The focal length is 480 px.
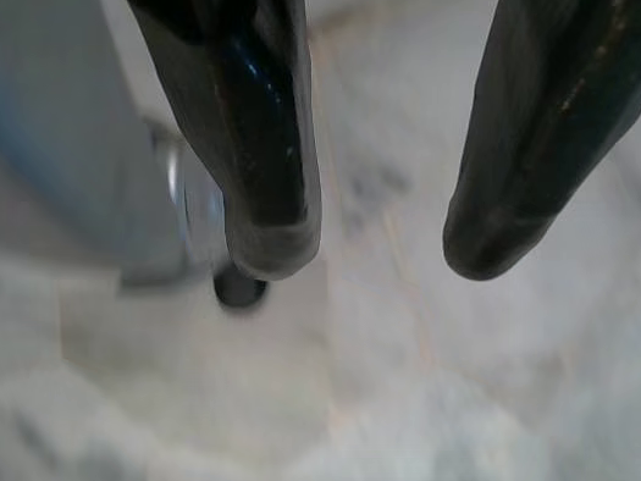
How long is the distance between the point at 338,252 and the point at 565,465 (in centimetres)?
40.1

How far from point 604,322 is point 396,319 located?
10.95 inches

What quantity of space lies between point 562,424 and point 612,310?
16.4 centimetres

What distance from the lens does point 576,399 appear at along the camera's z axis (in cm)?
59.5

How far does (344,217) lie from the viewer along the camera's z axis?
630 millimetres

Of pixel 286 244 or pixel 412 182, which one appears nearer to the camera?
pixel 286 244

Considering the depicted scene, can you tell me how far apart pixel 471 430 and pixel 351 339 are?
7.58 inches

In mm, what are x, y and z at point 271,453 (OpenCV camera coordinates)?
(-61, 265, 587)

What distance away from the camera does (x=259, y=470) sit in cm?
58.4

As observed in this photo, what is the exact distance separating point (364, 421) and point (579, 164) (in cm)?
58.2

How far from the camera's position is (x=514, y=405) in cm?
59.5

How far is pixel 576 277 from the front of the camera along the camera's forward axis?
2.025ft

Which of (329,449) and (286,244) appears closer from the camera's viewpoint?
(286,244)

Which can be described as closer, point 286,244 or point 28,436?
point 286,244

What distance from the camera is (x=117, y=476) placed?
581 mm

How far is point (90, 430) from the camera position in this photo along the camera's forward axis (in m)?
0.59

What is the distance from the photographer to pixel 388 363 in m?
0.60

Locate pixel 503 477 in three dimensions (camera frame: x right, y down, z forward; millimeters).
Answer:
(232, 302, 582)

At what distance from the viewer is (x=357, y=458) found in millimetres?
586

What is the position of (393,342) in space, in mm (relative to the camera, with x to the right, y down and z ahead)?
(94, 131, 607)

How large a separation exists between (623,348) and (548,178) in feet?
2.20
